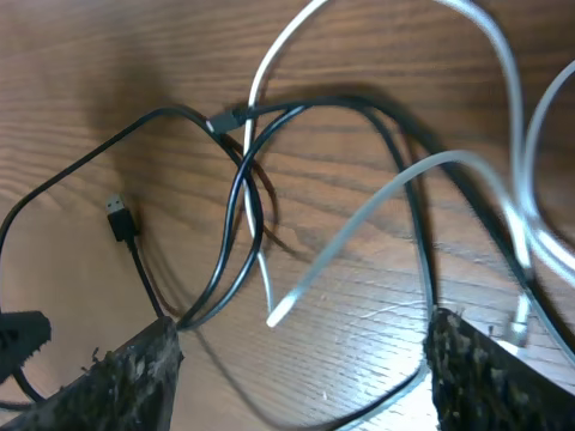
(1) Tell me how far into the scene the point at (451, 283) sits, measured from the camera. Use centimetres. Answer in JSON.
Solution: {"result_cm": 16.2}
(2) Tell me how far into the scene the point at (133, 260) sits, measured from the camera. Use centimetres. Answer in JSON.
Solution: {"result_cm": 28.3}
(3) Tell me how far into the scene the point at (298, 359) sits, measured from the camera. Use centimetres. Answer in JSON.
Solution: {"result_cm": 20.7}
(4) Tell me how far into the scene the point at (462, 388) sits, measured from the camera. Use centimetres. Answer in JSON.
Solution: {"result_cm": 7.9}
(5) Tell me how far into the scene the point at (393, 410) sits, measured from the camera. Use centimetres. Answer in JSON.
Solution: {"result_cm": 17.9}
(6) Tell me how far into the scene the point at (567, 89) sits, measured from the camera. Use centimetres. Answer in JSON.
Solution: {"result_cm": 13.7}
